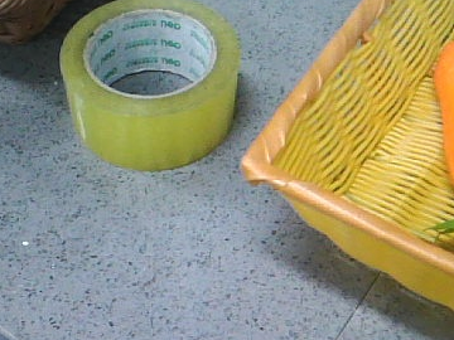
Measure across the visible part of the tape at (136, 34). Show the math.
Real size ~ 10.3 cm
Edges: (64, 83), (236, 83)
Size in pixels = 236 - 64 = 172 px
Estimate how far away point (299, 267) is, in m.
0.353
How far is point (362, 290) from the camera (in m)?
0.343
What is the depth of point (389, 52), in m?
0.383
